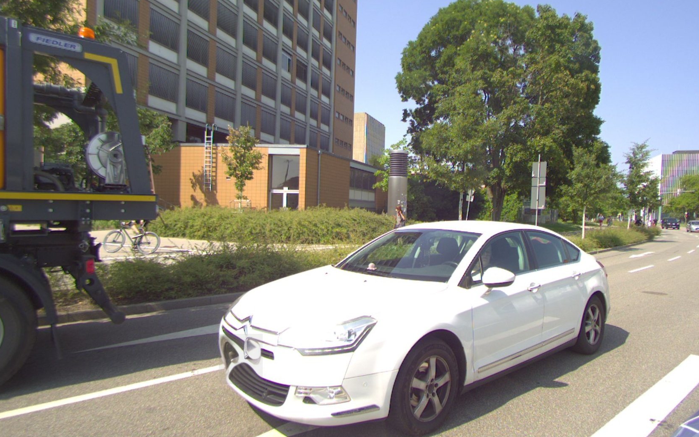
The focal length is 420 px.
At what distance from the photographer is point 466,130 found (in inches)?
514

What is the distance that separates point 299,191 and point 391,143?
620 centimetres

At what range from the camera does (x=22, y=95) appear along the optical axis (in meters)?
5.38

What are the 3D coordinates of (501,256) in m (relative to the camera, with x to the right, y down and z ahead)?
(1.84, 0.44, 5.03)

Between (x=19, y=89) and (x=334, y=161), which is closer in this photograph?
(x=19, y=89)

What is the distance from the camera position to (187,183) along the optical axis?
27.4 metres

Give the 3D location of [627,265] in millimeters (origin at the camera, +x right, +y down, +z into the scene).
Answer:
(9335, 1505, 13879)

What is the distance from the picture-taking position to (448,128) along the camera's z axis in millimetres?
13001

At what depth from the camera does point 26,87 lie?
5.11 metres

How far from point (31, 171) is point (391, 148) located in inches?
814

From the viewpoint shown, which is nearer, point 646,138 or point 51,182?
point 51,182

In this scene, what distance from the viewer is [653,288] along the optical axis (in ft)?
29.7

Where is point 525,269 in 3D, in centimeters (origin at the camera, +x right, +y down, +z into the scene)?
(171, 47, 403)

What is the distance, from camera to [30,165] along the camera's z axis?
5419 millimetres

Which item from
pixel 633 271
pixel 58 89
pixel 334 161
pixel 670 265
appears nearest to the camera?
pixel 58 89

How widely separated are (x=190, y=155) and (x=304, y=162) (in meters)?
7.96

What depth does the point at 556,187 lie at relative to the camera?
1592 inches

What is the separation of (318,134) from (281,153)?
28635mm

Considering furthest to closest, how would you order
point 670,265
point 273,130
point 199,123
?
point 273,130 > point 199,123 > point 670,265

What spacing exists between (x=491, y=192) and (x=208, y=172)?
26861 mm

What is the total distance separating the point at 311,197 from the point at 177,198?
29.7 feet

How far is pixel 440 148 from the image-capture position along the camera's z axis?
1317cm

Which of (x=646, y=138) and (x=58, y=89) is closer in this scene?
(x=58, y=89)
